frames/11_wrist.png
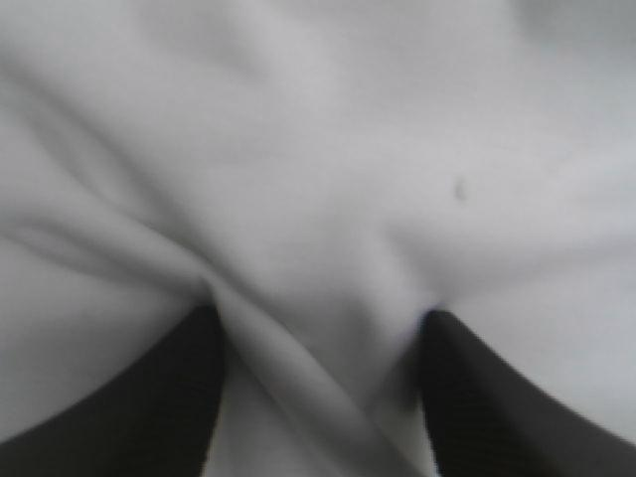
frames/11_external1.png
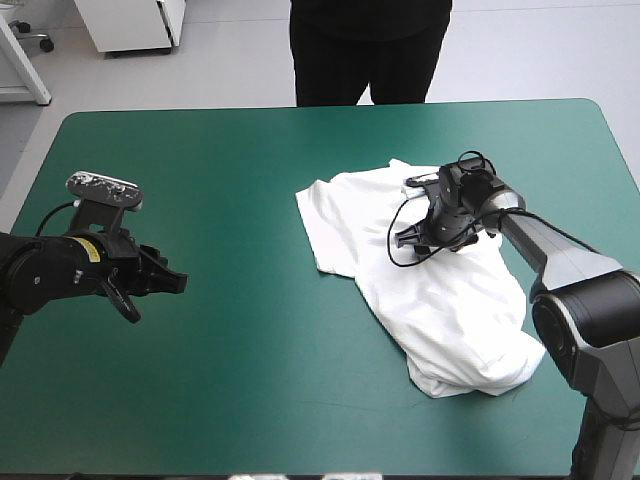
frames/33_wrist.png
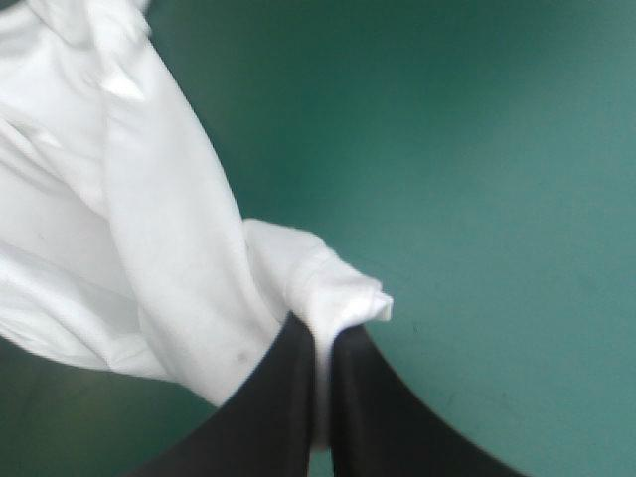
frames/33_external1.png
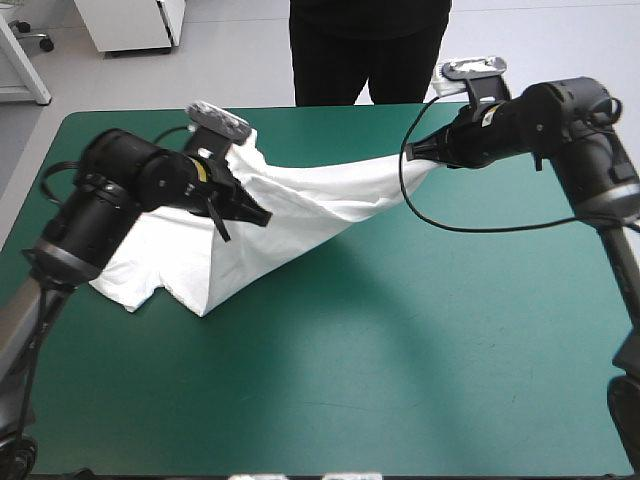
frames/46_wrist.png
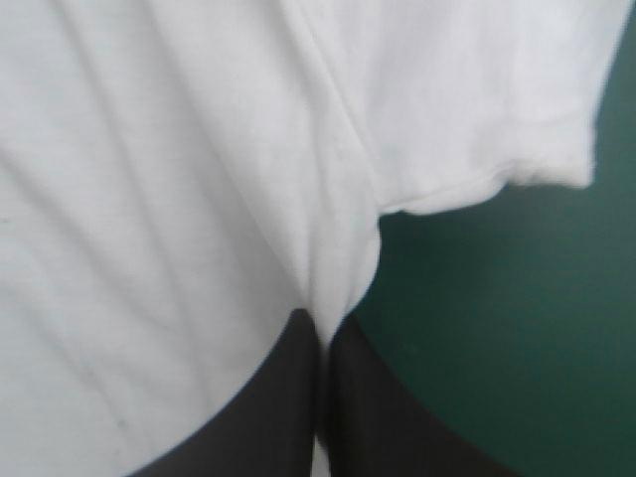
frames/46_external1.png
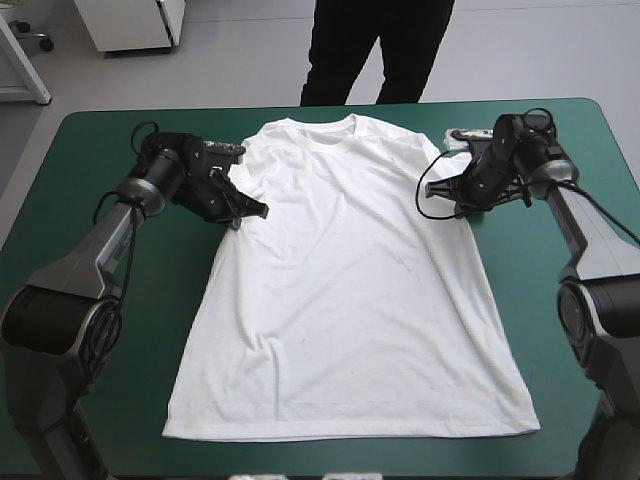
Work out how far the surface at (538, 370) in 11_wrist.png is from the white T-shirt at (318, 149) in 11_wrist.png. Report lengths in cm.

7.4

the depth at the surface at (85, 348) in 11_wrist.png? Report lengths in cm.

11.6

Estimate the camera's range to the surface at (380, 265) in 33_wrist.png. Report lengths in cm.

38.8

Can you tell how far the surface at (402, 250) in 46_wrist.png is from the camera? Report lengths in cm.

18.0

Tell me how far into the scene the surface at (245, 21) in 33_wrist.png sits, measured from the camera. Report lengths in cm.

46.3

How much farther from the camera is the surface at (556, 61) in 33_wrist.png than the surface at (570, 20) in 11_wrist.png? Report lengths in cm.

30.4

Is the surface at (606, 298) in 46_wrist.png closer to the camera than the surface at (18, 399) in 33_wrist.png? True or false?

true

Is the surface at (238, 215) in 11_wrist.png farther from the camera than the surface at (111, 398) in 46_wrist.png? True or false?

false

